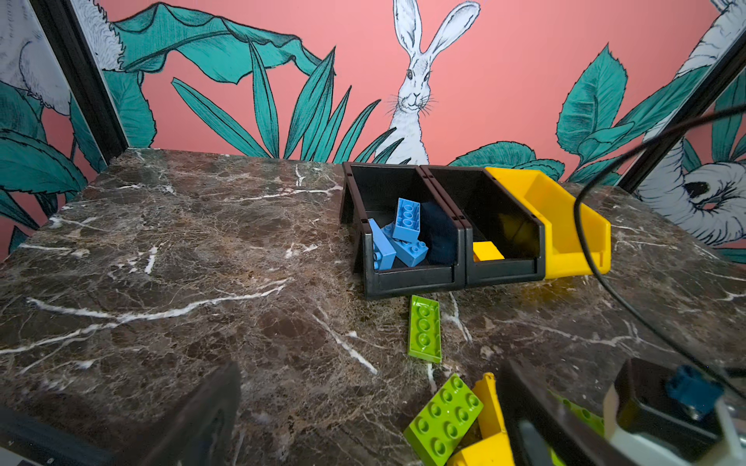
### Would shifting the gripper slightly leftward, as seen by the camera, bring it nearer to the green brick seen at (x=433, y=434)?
No

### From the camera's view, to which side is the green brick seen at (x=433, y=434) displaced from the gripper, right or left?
Right

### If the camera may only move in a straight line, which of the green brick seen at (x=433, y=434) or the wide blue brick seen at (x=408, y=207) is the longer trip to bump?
The wide blue brick

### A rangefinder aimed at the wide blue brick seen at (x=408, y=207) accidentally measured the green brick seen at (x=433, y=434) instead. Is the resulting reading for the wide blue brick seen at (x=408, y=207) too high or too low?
Too low

